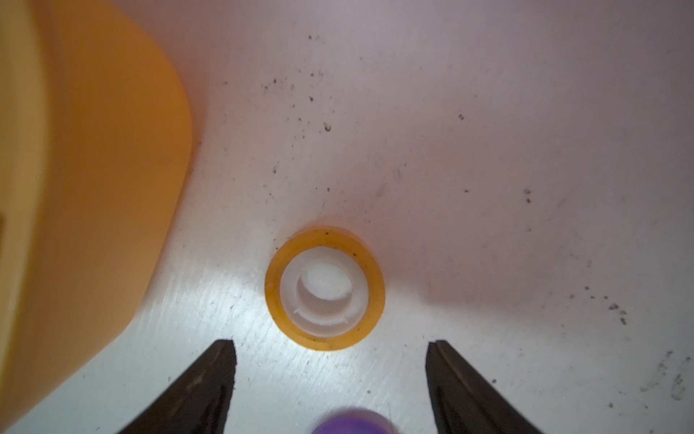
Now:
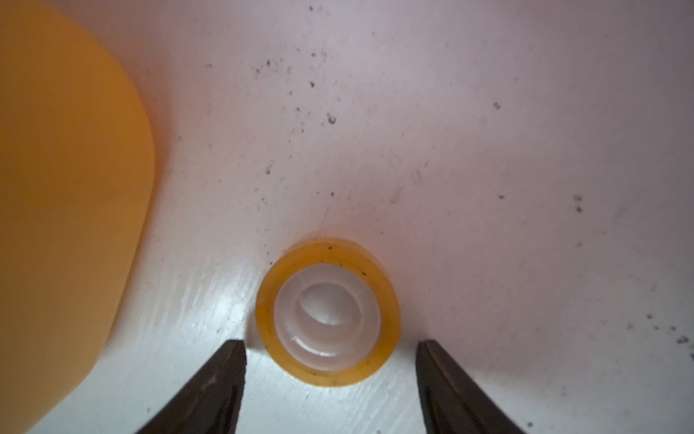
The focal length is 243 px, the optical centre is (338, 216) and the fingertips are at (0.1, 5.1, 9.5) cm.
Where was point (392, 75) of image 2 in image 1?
[377, 92]
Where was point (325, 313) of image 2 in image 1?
[322, 288]
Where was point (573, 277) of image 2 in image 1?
[525, 256]
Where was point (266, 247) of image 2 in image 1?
[273, 234]
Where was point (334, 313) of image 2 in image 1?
[330, 288]
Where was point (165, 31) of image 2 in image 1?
[189, 54]
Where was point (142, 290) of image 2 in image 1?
[166, 273]
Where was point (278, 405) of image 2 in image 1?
[283, 371]
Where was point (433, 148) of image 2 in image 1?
[410, 151]
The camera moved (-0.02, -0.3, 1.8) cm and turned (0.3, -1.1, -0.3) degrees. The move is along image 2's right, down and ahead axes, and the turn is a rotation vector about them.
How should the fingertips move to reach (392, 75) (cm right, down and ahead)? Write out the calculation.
In image 1: (377, 92)
Lens distortion: small
Without the rotation = (377, 92) rotated by (-0.3, 1.1, 0.3) degrees = (382, 93)
Disparity in y = 93 - 75 = 18 px
Pixels from centre = 93 - 216 = -123 px
Depth = (focal length · move down - pixels from centre · move ahead) / disparity = (243 · (-0.3) - (-123) · 1.8) / 18 = (-72.9 - (-221.4)) / 18 = 148.5 / 18 = 8.2 cm
Right of the camera ≈ 1.8 cm
Down from the camera ≈ -4.4 cm
Offset = (right, down, depth) - fingertips = (1.8, -4.4, 8.2) - (0.1, 5.1, 9.5) = (1.7, -9.5, -1.3) cm
Between the fingers? no
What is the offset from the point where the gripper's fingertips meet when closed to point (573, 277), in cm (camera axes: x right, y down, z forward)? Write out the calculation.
In image 1: (525, 256)
Lens distortion: small
Without the rotation = (525, 256) rotated by (-0.3, 1.1, 0.3) degrees = (532, 259)
Disparity in x = 532 - 573 = -41 px
Pixels from centre = 532 - 338 = 194 px
Depth = (focal length · move right - pixels from centre · move ahead) / disparity = (243 · (-0.02) - 194 · 1.8) / (-41) = (-4.86 - 349.2) / (-41) = -354.06 / (-41) = 8.6 cm
Right of the camera ≈ 8.4 cm
Down from the camera ≈ 2.0 cm
Offset = (right, down, depth) - fingertips = (8.4, 2.0, 8.6) - (0.1, 5.1, 9.5) = (8.3, -3.1, -0.9) cm
Between the fingers? no
